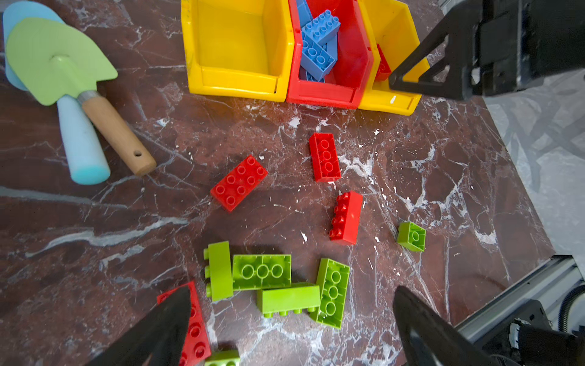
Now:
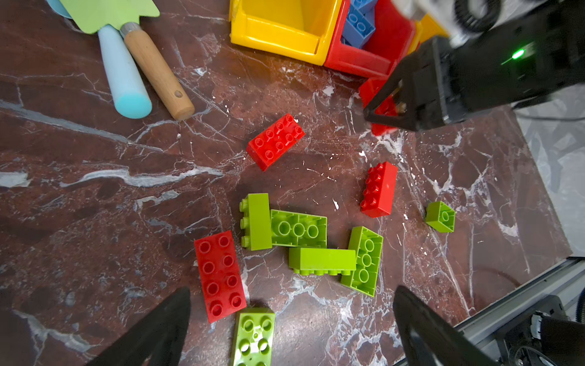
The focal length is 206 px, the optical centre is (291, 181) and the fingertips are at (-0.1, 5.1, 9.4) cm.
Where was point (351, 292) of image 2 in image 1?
[320, 324]
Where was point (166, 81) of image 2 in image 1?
[124, 143]
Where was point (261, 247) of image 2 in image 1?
[221, 296]
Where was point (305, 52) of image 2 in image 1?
[264, 92]
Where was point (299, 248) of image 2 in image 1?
[261, 291]
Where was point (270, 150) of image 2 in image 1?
[231, 195]
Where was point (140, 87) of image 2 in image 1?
[97, 155]
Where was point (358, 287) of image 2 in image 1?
[324, 320]
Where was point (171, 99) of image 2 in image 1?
[130, 160]
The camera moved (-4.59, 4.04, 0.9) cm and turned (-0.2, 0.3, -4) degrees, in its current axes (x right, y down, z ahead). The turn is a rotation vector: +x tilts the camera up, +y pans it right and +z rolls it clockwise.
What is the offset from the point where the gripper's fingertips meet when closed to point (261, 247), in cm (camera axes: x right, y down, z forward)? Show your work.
Same point in image 1: (221, 296)
Lens distortion: small
Without the rotation = (221, 296) rotated by (0.2, -0.3, 4) degrees = (212, 290)
Parallax in x = 212 - 261 = -49 px
Pixels from centre = 212 - 291 = -79 px
Depth = (focal length * move right - pixels from centre * move ahead) / parallax = (206 * (-4.59) - (-79) * 0.9) / (-49) = (-945.54 - (-71.1)) / (-49) = -874.44 / (-49) = 17.8 cm
Right of the camera ~ -2.6 cm
Down from the camera ~ 5.3 cm
From the fingertips = (right, down, depth) - fingertips = (-2.6, 5.3, 17.8) - (-0.1, 5.1, 9.4) = (-2.5, 0.2, 8.4) cm
Between the fingers? no
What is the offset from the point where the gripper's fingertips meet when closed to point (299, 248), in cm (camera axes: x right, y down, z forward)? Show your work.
Same point in image 1: (261, 291)
Lens distortion: small
Without the rotation = (261, 291) rotated by (0.2, -0.3, 4) degrees = (252, 288)
Parallax in x = 252 - 299 = -47 px
Pixels from centre = 252 - 291 = -39 px
Depth = (focal length * move right - pixels from centre * move ahead) / parallax = (206 * (-4.59) - (-39) * 0.9) / (-47) = (-945.54 - (-35.1)) / (-47) = -910.44 / (-47) = 19.4 cm
Right of the camera ~ 0.7 cm
Down from the camera ~ 5.9 cm
From the fingertips = (right, down, depth) - fingertips = (0.7, 5.9, 19.4) - (-0.1, 5.1, 9.4) = (0.8, 0.8, 10.0) cm
Between the fingers? no
